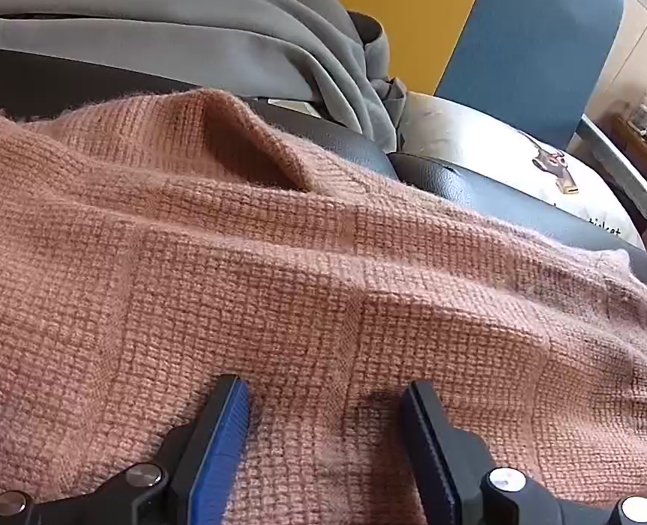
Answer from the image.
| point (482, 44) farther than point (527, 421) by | 62 cm. |
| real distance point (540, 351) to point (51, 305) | 16 cm. |
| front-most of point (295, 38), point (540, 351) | Point (540, 351). |
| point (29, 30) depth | 38 cm. |
